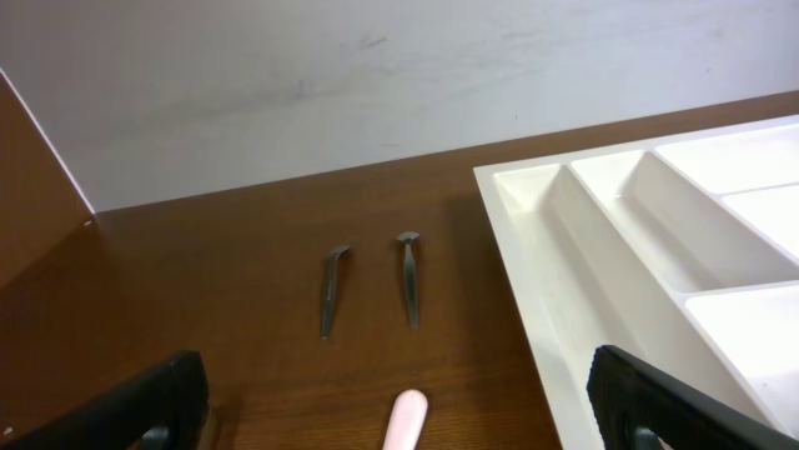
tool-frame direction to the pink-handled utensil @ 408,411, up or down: Down.
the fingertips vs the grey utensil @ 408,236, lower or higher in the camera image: Lower.
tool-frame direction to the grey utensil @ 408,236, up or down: Down.
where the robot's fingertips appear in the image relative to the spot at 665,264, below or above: Below.
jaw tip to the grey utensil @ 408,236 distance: 34 centimeters.
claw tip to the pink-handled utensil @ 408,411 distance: 18 centimeters.
